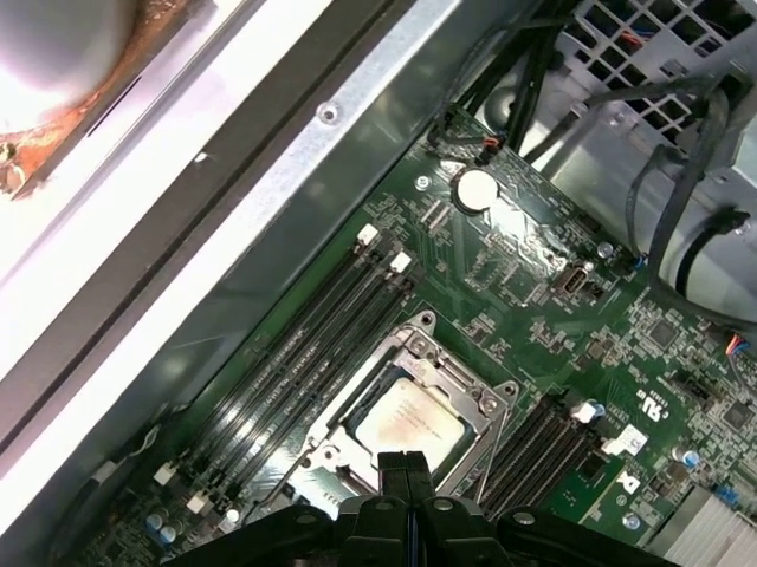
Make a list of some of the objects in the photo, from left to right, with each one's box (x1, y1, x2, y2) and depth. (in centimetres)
- silver metal cylinder: [0, 0, 137, 133], 22.9 cm
- black cable: [45, 478, 101, 567], 18.8 cm
- green motherboard: [79, 141, 757, 566], 24.1 cm
- black memory slot: [198, 255, 381, 458], 23.4 cm
- black memory slot: [218, 269, 386, 472], 23.4 cm
- black memory slot: [237, 281, 412, 487], 23.4 cm
- black cable: [505, 0, 577, 152], 24.8 cm
- black cable: [524, 78, 712, 163], 19.5 cm
- black cable: [625, 144, 685, 259], 25.0 cm
- black cable: [648, 89, 757, 333], 17.2 cm
- black cable: [675, 208, 750, 296], 25.1 cm
- black cable: [726, 352, 757, 400], 22.6 cm

